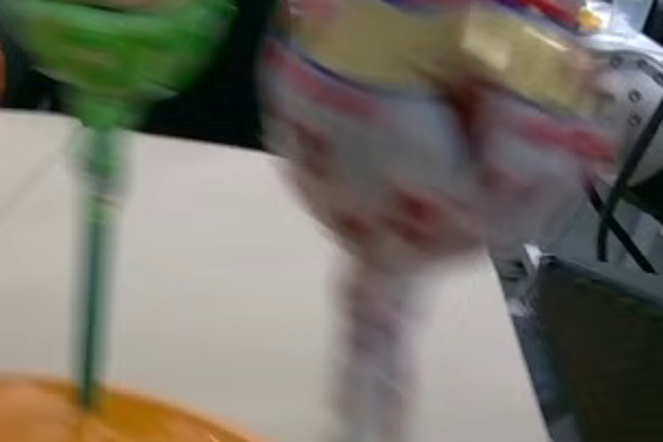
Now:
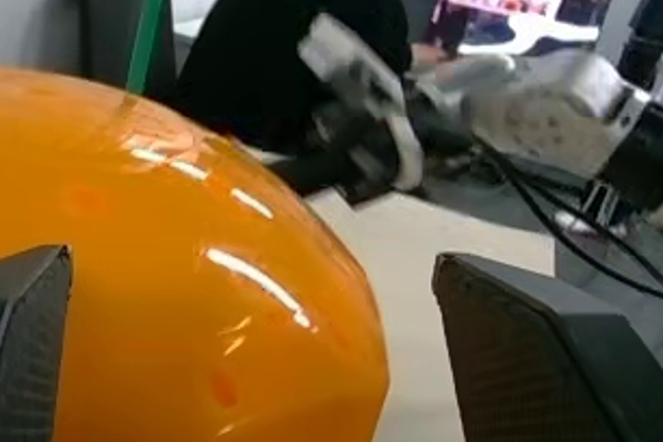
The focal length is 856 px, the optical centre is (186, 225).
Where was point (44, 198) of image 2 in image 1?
out of view
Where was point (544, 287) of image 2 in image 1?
on the gripper
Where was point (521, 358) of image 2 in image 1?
on the gripper
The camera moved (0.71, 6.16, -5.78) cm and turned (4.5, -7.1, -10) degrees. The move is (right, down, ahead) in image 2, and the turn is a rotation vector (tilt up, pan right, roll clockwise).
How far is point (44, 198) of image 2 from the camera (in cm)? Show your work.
Match in image 1: out of view, so can't triangulate
Depth by eye: about 12.9 cm
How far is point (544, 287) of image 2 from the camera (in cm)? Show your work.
Match in image 1: it moves with the camera, so can't triangulate
Depth by eye: about 8.6 cm
